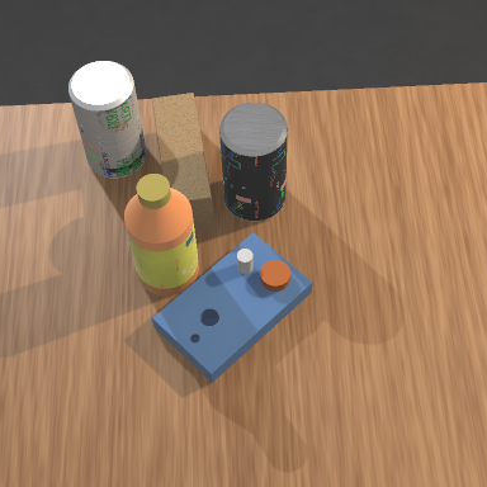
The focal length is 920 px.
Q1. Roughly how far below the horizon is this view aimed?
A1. Approximately 58 degrees.

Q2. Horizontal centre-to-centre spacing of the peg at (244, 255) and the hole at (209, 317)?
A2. Approximately 66 mm.

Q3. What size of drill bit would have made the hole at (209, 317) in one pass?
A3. Approximately 19 mm.

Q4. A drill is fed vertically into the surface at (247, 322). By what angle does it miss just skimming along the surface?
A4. Approximately 90 degrees.

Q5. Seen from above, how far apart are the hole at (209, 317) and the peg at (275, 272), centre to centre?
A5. Approximately 77 mm.

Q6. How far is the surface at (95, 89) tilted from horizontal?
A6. Approximately 0 degrees.

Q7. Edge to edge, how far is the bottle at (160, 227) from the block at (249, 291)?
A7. Approximately 9 mm.

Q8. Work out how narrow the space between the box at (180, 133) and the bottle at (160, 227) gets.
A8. Approximately 8 mm.

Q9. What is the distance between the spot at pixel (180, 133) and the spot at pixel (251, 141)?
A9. Approximately 115 mm.

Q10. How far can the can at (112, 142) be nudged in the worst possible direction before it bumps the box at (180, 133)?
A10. Approximately 15 mm.

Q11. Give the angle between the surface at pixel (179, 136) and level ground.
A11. Approximately 0 degrees.

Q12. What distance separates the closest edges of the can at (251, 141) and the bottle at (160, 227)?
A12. Approximately 60 mm.

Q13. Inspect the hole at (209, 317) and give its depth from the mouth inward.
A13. Approximately 19 mm.

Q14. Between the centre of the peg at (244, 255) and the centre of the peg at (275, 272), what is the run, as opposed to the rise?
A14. Approximately 32 mm.

